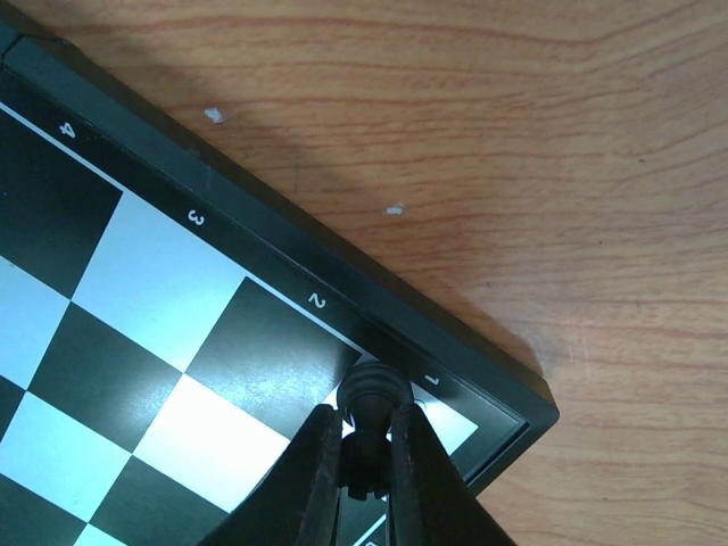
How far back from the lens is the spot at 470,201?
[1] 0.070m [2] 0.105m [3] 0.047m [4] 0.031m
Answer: [2] 0.105m
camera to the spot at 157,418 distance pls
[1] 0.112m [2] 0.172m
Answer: [1] 0.112m
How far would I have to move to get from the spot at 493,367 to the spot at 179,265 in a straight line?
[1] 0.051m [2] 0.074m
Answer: [2] 0.074m
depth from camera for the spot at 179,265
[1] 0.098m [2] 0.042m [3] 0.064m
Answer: [1] 0.098m
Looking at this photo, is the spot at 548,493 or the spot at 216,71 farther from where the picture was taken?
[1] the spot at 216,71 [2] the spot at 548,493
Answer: [2] the spot at 548,493
